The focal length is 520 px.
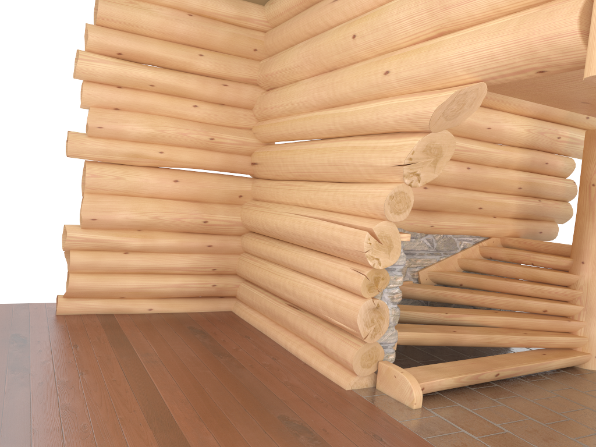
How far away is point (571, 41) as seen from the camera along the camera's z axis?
308 cm

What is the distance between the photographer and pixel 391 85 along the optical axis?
461 cm

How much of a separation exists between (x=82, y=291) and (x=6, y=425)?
308 cm

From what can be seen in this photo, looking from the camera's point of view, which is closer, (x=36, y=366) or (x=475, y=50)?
(x=475, y=50)

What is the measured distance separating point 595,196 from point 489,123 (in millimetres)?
1595

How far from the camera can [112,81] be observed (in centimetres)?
646

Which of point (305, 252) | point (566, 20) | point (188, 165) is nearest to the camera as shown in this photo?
point (566, 20)

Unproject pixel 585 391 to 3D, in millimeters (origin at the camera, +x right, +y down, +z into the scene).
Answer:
(3023, 1773, 5432)

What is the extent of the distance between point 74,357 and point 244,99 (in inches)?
158

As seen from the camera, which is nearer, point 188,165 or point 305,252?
point 305,252

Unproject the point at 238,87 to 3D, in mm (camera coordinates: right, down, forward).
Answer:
(-819, -1884, 7156)

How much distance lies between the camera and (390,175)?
474 centimetres

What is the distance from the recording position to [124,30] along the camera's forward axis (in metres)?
6.53

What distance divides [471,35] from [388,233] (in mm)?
1860

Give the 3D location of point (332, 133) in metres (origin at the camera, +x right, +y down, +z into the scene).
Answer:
(0.37, -0.98, 5.62)

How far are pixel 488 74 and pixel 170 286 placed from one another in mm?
4973

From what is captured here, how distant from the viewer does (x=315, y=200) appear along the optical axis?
19.2 ft

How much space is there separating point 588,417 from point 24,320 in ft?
20.0

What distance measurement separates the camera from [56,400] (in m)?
4.08

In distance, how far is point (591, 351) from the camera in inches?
247

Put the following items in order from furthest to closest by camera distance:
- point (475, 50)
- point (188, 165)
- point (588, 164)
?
point (188, 165) > point (588, 164) > point (475, 50)

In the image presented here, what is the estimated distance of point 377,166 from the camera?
4.82m

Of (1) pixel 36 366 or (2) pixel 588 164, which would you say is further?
(2) pixel 588 164
